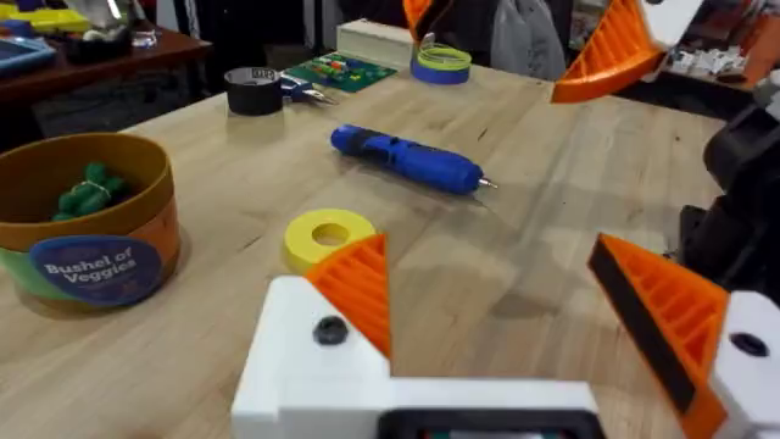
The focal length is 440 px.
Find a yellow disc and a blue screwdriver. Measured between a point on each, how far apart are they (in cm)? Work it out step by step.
Yellow disc: at (326, 229), depth ≈ 44.9 cm
Blue screwdriver: at (440, 168), depth ≈ 51.7 cm
Offset in the image plane ≈ 14.3 cm
Depth offset = 51.7 - 44.9 = 6.8 cm
Distance = sqrt(offset in the image plane^2 + depth offset^2) = sqrt(14.3^2 + 6.8^2) = 15.8 cm
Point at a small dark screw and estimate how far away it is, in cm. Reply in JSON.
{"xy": [332, 331], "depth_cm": 12.3}
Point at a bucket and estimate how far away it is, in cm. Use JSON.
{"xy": [93, 261], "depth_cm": 31.5}
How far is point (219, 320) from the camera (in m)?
0.359
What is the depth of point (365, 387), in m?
0.105
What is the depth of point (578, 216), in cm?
51.5
